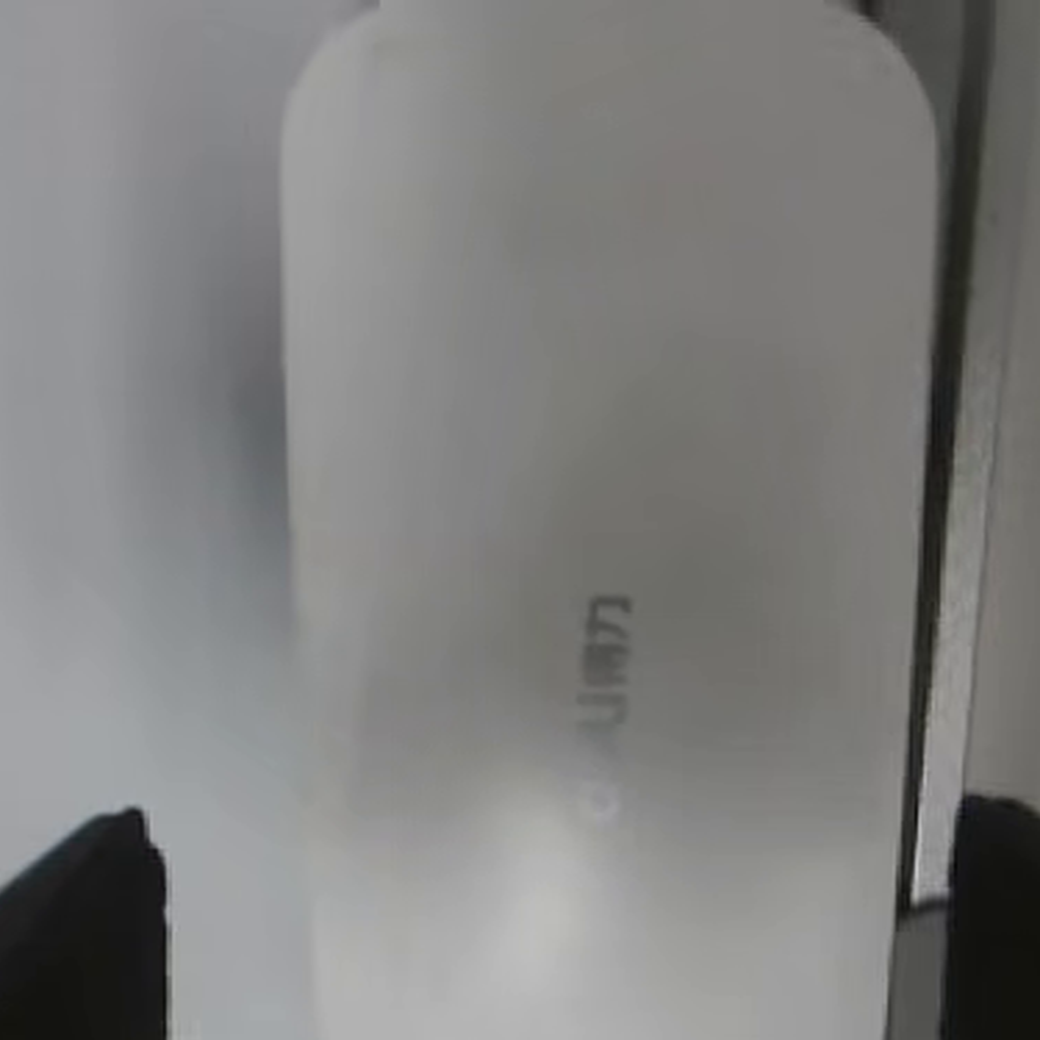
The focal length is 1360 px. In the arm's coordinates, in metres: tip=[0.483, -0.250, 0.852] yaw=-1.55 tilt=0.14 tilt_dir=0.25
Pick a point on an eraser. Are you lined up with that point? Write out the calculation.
Eraser: pixel (603, 639)
Spot straight below the gripper: (553, 774)
Offset right in the picture ≈ 0.005 m
Offset up in the picture ≈ 0.016 m
Picture right, in the arm's axes = (cos(yaw), sin(yaw)) = (cos(-1.55), sin(-1.55)) = (0.021, -1.000)
Picture up, in the arm's axes = (-sin(yaw), cos(yaw)) = (1.000, 0.021)
Move = offset right · picture right + offset up · picture up = 0.005 · (0.021, -1.000) + 0.016 · (1.000, 0.021) = (0.016, -0.005) m
Target = tip + move = (0.483, -0.250) + (0.016, -0.005) = (0.499, -0.255) m
Distance to move = √(0.016² + (-0.005)²) = 0.017 m
Lined up (within 0.02 m)? 0.017 < 0.02, so yes
